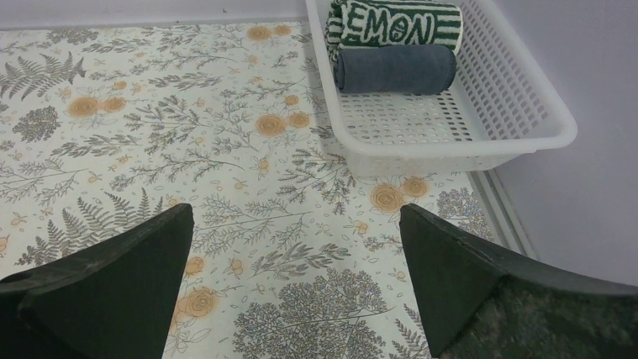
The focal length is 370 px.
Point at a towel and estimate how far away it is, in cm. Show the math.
Pixel: (397, 68)
Endpoints: (395, 45), (395, 91)
Span in pixels = 91 - 45 = 46 px
Physical span ~ 6.1 cm
Distance from the camera = focal length * physical span / span in pixels = 370 * 6.1 / 46 = 49.1 cm
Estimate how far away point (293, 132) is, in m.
0.491
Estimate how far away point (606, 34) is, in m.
0.353
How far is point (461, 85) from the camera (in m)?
0.540
